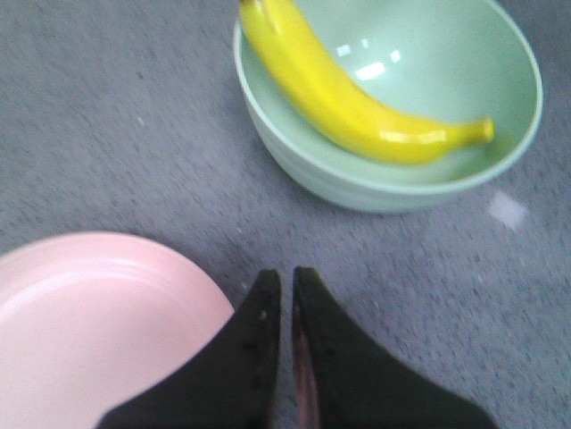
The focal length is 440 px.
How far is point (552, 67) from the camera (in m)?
0.42
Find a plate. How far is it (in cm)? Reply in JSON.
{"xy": [105, 312], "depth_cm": 27.1}
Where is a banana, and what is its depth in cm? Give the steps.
Pixel: (350, 116)
Edge pixels: (242, 29), (447, 151)
Size in pixels = √((447 − 242)² + (151 − 29)²) = 239 px
Actual size ≈ 16.3 cm
Depth = focal length × actual size ÷ size in pixels = 440 × 16.3 ÷ 239 = 30.0 cm
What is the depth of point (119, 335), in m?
0.27
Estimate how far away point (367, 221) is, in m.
0.33
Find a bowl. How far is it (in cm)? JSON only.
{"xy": [457, 62], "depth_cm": 33.5}
